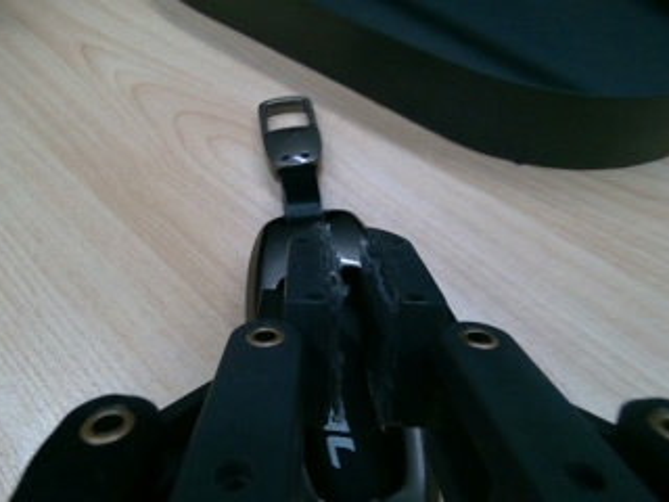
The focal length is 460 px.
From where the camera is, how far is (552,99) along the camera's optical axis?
0.462 ft

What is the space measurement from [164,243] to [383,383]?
93mm

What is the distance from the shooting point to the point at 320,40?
0.180 m

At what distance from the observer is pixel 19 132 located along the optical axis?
0.173 metres

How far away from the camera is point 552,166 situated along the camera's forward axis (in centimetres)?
16.1

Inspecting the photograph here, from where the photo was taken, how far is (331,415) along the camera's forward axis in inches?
3.42

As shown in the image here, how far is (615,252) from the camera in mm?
142

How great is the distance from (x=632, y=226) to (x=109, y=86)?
0.671 feet

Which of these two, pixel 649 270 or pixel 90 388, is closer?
pixel 90 388

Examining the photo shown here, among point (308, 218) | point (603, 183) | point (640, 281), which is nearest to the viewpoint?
point (308, 218)

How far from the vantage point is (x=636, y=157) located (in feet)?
0.522

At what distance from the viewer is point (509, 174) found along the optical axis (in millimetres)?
160

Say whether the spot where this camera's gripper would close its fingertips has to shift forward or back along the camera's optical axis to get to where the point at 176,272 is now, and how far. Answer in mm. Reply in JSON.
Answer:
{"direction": "forward", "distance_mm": 24}

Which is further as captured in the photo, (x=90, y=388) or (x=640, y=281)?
(x=640, y=281)

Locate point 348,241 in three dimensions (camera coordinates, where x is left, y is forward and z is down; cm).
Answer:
(-0.3, 10.1, -0.2)

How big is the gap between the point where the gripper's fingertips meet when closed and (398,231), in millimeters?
40

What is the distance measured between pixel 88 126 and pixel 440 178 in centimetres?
13.7

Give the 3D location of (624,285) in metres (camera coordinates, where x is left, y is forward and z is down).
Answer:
(-0.083, 0.135, 0.010)

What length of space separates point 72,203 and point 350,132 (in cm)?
10.3

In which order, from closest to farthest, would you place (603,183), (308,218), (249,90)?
1. (308,218)
2. (603,183)
3. (249,90)

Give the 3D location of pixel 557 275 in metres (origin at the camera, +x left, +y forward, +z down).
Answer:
(-0.065, 0.137, 0.007)

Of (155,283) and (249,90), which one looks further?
(249,90)

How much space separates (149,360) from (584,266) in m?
0.128

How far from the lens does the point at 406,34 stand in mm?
206

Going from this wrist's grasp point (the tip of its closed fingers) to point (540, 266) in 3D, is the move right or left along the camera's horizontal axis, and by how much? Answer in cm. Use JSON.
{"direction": "right", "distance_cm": 5.9}

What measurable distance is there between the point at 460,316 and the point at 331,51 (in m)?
0.116

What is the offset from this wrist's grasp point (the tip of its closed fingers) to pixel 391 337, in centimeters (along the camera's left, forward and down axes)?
(-0.7, -3.7, 0.8)
